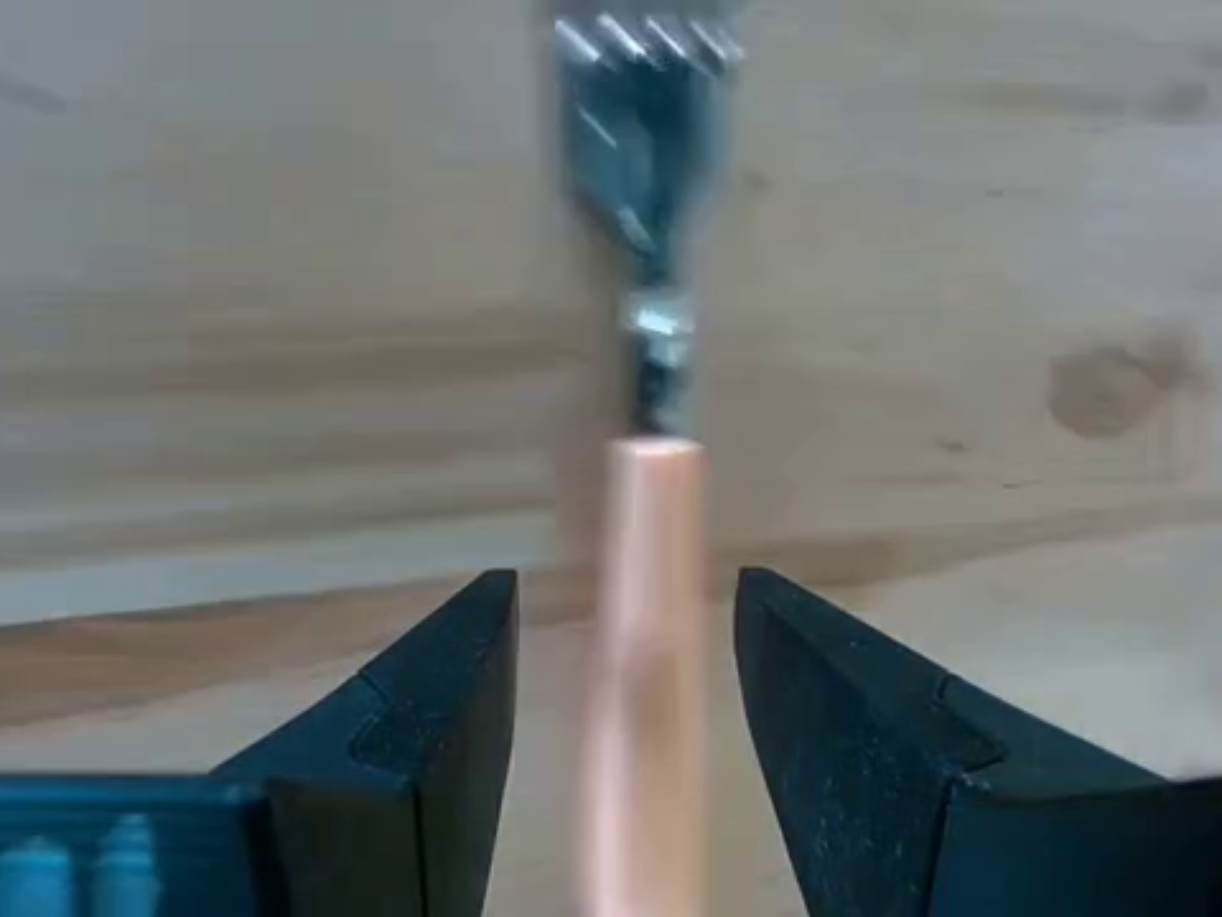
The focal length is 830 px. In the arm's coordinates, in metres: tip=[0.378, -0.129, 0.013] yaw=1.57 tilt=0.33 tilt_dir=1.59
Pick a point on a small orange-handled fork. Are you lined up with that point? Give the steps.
Small orange-handled fork: at (637, 434)
Where the gripper would land: (574, 537)
Gap right in the picture ≈ 0.010 m
Gap up in the picture ≈ 0.017 m
Picture right, in the arm's axes = (cos(yaw), sin(yaw)) = (cos(1.57), sin(1.57)) = (0.001, 1.000)
Picture up, in the arm's axes = (-sin(yaw), cos(yaw)) = (-1.000, 0.001)
Move = gap right · picture right + gap up · picture up = 0.010 · (0.001, 1.000) + 0.017 · (-1.000, 0.001) = (-0.017, 0.010) m
Goal = tip + move = (0.378, -0.129) + (-0.017, 0.010) = (0.361, -0.119) m
Length of the move = √((-0.017)² + 0.010²) = 0.01972 m
Lined up (within 0.02 m)? 0.01972 < 0.02, so yes
